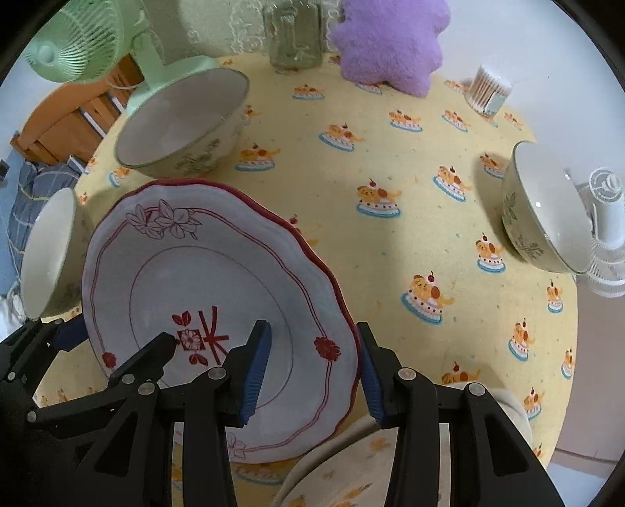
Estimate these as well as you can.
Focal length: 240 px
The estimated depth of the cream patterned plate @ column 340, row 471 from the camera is 0.093 metres.
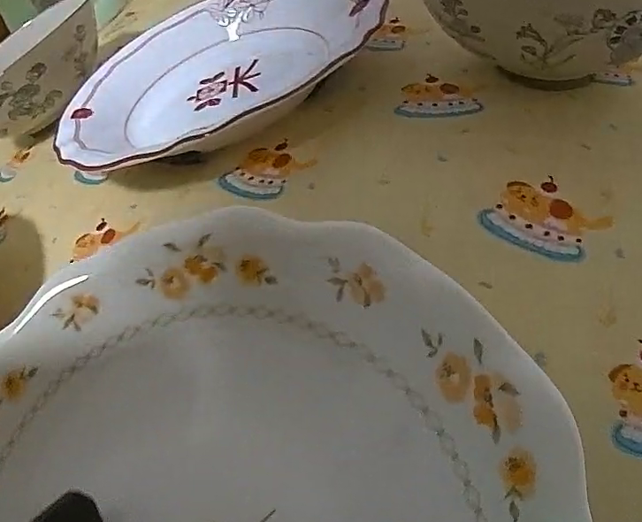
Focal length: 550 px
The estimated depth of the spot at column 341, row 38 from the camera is 0.260 metres.
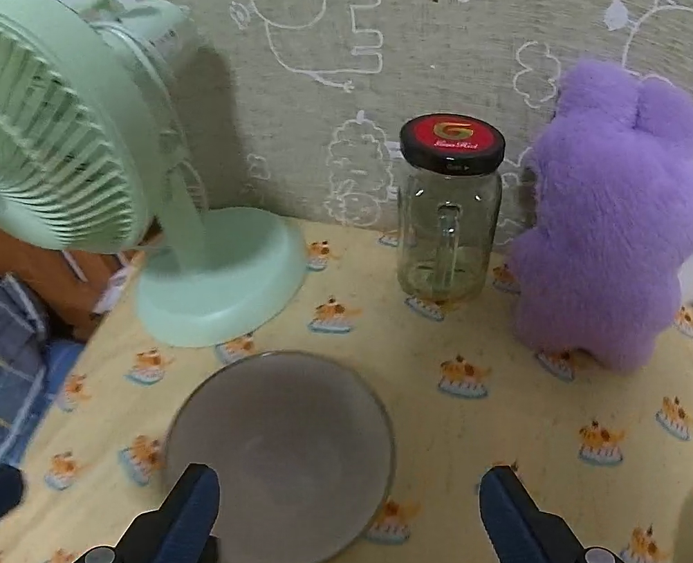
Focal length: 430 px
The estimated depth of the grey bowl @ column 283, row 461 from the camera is 0.233 metres.
